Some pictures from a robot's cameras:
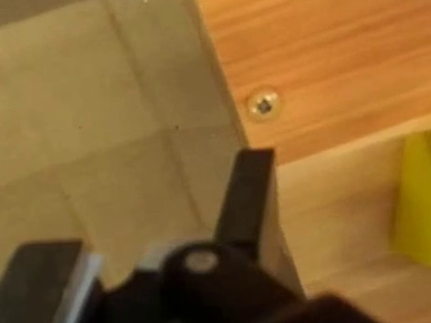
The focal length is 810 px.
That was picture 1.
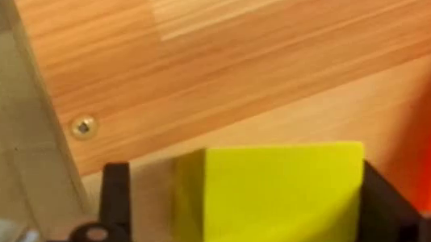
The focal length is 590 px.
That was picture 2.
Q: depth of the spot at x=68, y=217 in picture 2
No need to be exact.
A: ~270 mm
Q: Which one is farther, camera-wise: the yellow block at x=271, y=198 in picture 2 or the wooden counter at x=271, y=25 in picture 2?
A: the wooden counter
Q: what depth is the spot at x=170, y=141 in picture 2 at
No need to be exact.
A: ~184 mm
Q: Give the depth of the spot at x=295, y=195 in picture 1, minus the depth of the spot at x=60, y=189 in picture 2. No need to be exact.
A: -73 mm
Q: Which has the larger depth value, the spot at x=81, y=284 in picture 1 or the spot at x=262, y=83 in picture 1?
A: the spot at x=262, y=83 in picture 1
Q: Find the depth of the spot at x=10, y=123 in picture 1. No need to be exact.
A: ~277 mm
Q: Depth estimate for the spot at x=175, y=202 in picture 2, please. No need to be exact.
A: ~183 mm
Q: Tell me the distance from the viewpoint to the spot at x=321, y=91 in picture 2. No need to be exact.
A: ~192 mm
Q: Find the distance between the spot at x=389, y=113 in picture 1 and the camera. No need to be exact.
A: ~185 mm
